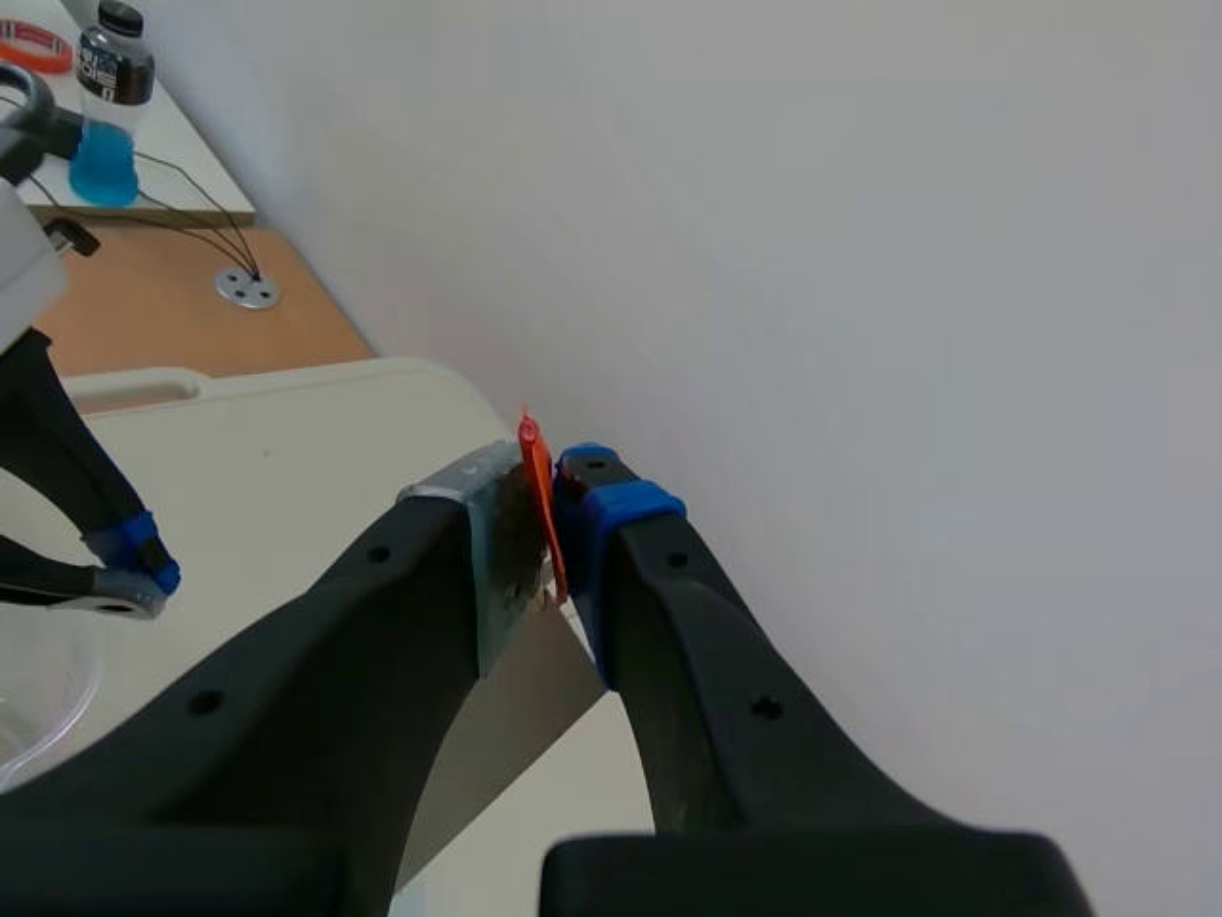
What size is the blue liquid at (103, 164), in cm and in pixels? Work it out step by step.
True size ≈ 9.2 cm
Endpoints: (103, 123), (103, 205)
Size in pixels = 205 − 123 = 82 px
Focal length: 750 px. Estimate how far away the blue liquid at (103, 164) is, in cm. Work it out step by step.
Distance from the camera = focal length × true size ÷ size in pixels = 750 × 9.2 ÷ 82 = 84.1 cm
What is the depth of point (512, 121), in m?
0.73
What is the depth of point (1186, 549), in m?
0.48
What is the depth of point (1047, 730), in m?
0.56
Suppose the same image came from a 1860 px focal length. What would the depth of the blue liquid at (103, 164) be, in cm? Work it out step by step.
Distance from the camera = focal length × true size ÷ size in pixels = 1860 × 9.2 ÷ 82 = 208.7 cm
